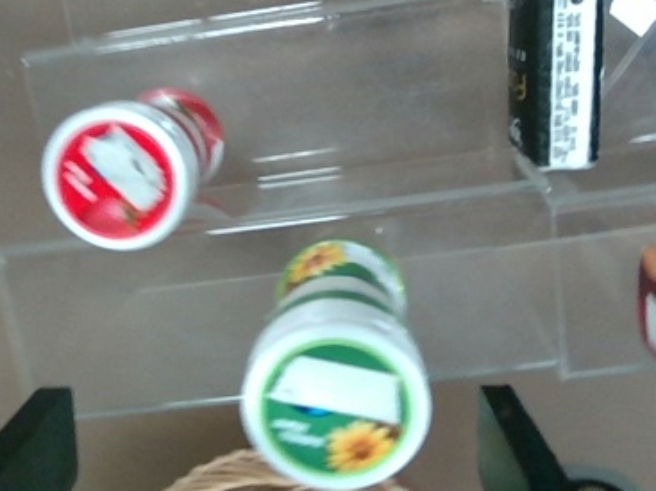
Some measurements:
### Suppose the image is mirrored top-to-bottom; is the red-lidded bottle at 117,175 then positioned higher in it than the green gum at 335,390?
no

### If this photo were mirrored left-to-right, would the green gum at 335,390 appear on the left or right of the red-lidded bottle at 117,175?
left

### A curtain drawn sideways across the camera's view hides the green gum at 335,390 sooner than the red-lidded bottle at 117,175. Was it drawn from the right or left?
right

